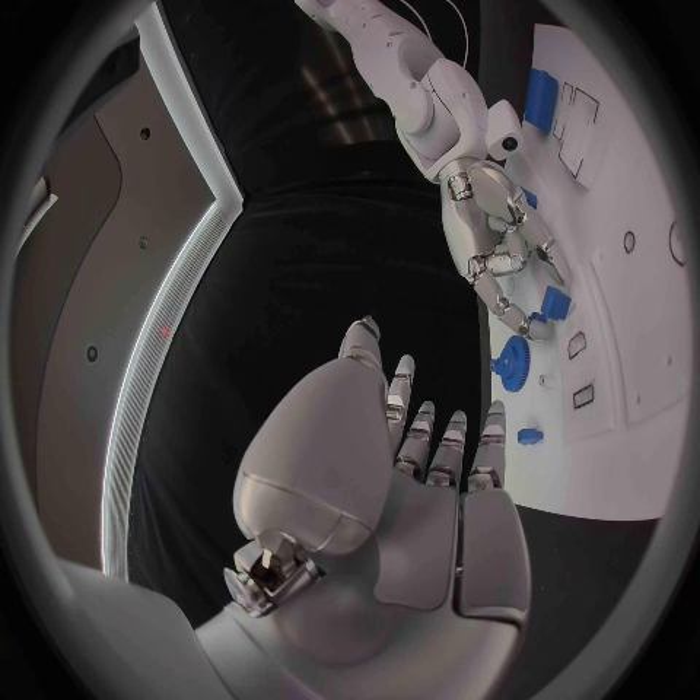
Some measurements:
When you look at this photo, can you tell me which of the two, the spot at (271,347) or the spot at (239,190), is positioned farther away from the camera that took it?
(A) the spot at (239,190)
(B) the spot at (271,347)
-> A
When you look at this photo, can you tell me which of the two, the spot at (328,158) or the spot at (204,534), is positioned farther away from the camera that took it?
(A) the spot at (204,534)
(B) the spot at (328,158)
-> B
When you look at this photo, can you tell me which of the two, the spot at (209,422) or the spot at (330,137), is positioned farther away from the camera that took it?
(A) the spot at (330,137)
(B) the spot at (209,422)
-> A
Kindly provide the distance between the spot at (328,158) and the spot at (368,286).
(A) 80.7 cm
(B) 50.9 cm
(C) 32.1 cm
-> A
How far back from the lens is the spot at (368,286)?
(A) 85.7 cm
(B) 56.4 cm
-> A
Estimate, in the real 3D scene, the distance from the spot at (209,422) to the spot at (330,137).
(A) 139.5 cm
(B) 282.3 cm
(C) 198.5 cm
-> A
